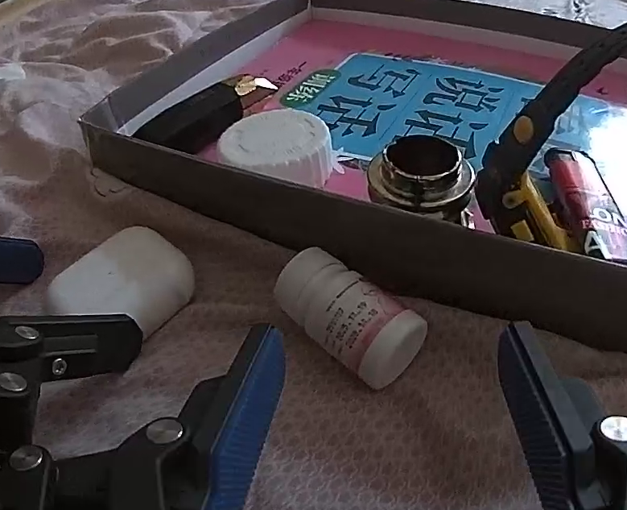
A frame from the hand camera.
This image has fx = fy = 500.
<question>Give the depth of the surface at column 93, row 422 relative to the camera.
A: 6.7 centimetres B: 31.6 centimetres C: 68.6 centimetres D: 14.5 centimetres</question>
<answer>D</answer>
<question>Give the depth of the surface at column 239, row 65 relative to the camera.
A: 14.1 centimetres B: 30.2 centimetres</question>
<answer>B</answer>
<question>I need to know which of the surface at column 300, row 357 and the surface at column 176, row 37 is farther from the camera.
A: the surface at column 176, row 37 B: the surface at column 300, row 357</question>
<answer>A</answer>
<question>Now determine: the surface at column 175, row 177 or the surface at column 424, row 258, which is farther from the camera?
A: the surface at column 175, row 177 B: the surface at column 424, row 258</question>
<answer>A</answer>
